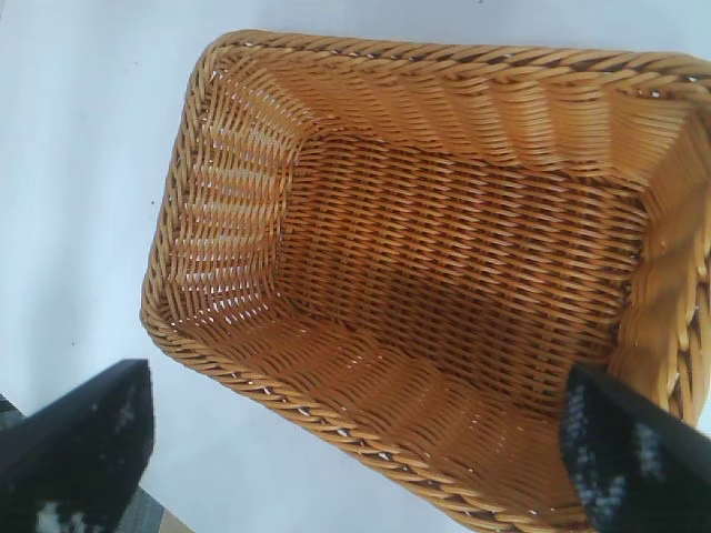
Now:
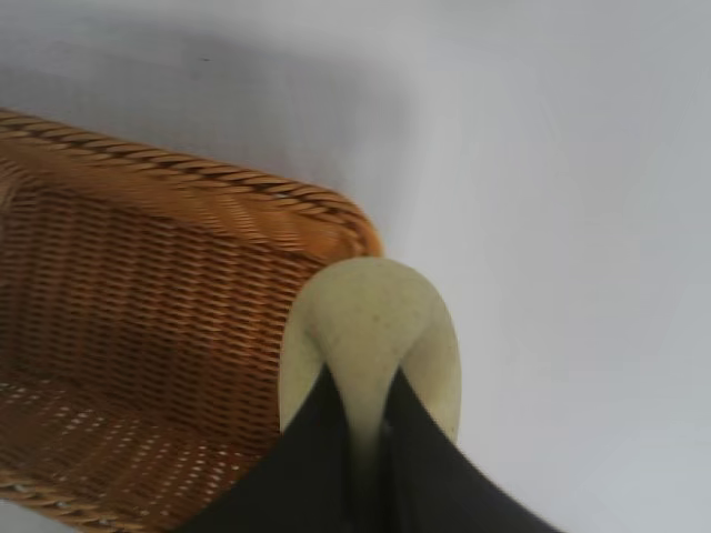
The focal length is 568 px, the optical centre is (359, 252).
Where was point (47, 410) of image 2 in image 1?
[326, 346]
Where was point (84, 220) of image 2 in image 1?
[364, 163]
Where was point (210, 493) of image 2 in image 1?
[494, 452]
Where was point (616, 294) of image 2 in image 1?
out of view
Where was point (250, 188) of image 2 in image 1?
[562, 67]
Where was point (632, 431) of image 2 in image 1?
out of view
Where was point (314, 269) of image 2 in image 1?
[623, 197]
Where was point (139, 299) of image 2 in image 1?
[415, 240]
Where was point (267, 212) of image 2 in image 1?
[577, 106]
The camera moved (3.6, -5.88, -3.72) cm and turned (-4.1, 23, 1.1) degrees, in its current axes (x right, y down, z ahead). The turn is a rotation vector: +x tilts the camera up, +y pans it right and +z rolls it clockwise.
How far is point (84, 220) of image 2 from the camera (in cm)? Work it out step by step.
Same point in image 1: (364, 163)
Lens distortion: small
Corrected for the turn = (364, 163) rotated by (4.1, -23, -1.1) degrees = (120, 113)
Shift in y = 113 - 220 = -107 px
Pixels from centre = 113 - 252 = -139 px
Depth = (focal length * move down - pixels from centre * move ahead) / shift = (568 * (-5.88) - (-139) * (-3.72)) / (-107) = (-3339.84 - 517.08) / (-107) = -3856.92 / (-107) = 36.0 cm
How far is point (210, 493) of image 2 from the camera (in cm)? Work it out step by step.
Same point in image 1: (494, 452)
Lens distortion: small
Corrected for the turn = (494, 452) rotated by (4.1, -23, -1.1) degrees = (265, 404)
Shift in y = 404 - 493 = -89 px
Pixels from centre = 404 - 252 = 152 px
Depth = (focal length * move down - pixels from centre * move ahead) / shift = (568 * (-5.88) - 152 * (-3.72)) / (-89) = (-3339.84 - (-565.44)) / (-89) = -2774.4 / (-89) = 31.2 cm
